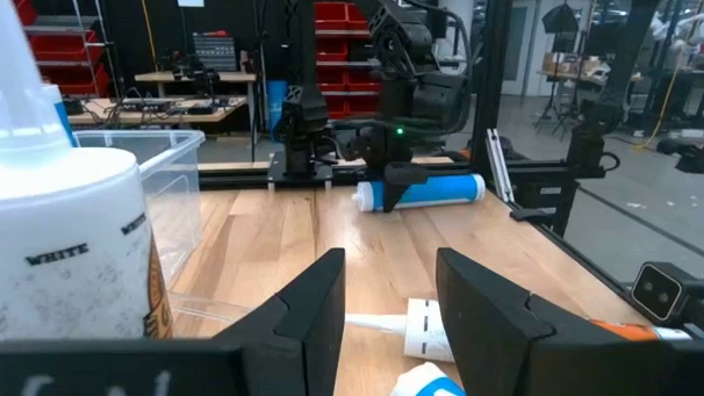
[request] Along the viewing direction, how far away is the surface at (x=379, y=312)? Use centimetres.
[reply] The surface at (x=379, y=312) sits about 38.8 centimetres away.
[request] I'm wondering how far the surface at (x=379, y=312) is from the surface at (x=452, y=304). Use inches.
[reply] I'd say 12.3 inches.
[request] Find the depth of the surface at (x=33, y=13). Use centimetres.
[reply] The camera is 359.5 centimetres from the surface at (x=33, y=13).
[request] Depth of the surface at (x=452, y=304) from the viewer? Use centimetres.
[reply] Depth: 9.1 centimetres.
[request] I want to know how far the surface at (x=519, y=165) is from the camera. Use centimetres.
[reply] Its depth is about 78.5 centimetres.
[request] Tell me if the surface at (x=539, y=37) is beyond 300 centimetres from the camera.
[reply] Yes
